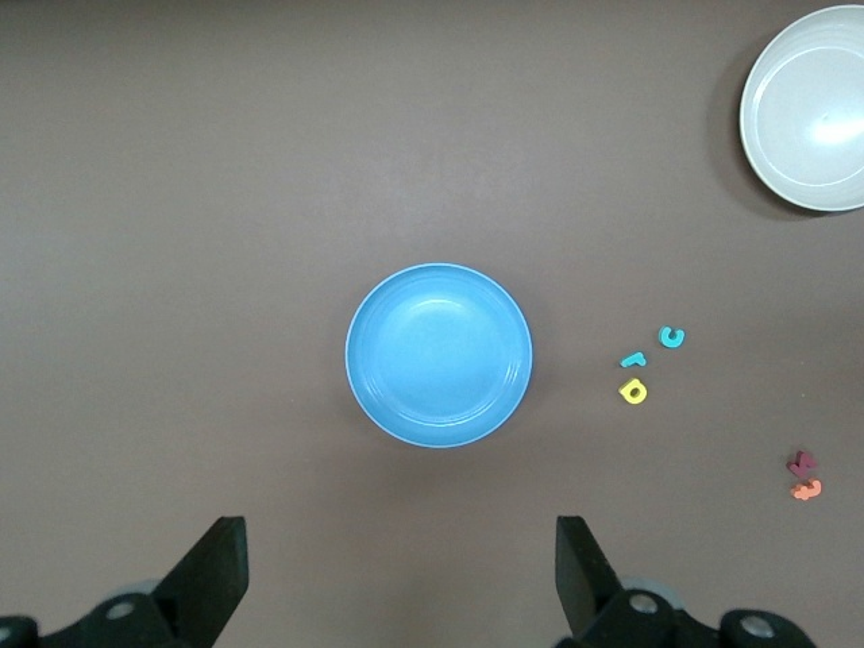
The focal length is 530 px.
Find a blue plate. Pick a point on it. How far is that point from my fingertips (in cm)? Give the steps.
Where the fingertips would meet: pixel (403, 527), depth ≈ 16.4 cm
Blue plate: pixel (439, 338), depth ≈ 56.8 cm
Forward = object depth - fingertip depth = 56.8 - 16.4 = 40.4 cm
Right of the fingertips ≈ 1.4 cm
Down from the fingertips ≈ -5.3 cm
Distance = √(forward² + right² + down²) = √(40.4² + 1.4² + (-5.3)²) = 40.8 cm
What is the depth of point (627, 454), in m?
0.585
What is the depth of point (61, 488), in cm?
60.2
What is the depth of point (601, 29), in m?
0.535
